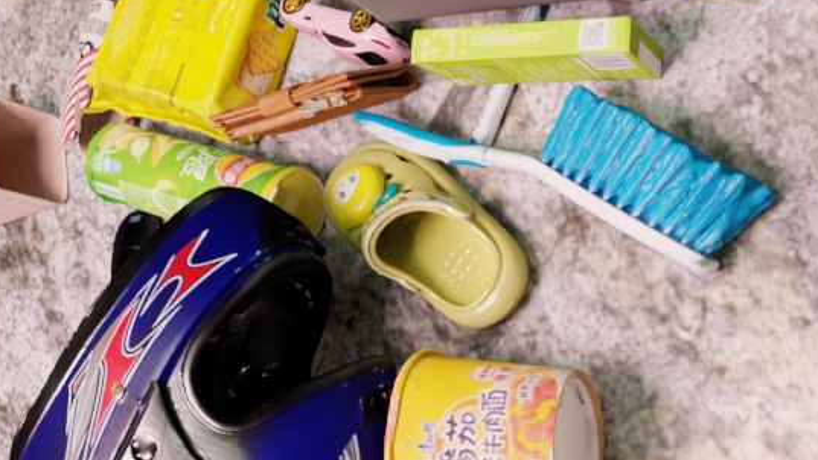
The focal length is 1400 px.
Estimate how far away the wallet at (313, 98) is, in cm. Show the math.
Edge pixels: (220, 128), (415, 74)
Physical size across the view ≈ 15.6 cm
Size in the image = √((415 − 220)² + (128 − 74)²) = 202 px
Distance = focal length × physical size / size in the image = 1400 × 15.6 / 202 = 108.1 cm
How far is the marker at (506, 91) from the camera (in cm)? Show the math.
Edge pixels: (539, 5), (480, 145)
Physical size across the view ≈ 11.2 cm
Size in the image = √((539 − 480)² + (145 − 5)²) = 152 px
Distance = focal length × physical size / size in the image = 1400 × 11.2 / 152 = 103.2 cm
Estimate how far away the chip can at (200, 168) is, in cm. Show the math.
Edge pixels: (84, 156), (324, 215)
Physical size across the view ≈ 20.1 cm
Size in the image = √((324 − 84)² + (215 − 156)²) = 247 px
Distance = focal length × physical size / size in the image = 1400 × 20.1 / 247 = 113.9 cm
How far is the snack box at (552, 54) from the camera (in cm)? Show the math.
Edge pixels: (410, 56), (660, 46)
Physical size across the view ≈ 17.3 cm
Size in the image = √((660 − 410)² + (56 − 46)²) = 250 px
Distance = focal length × physical size / size in the image = 1400 × 17.3 / 250 = 96.9 cm
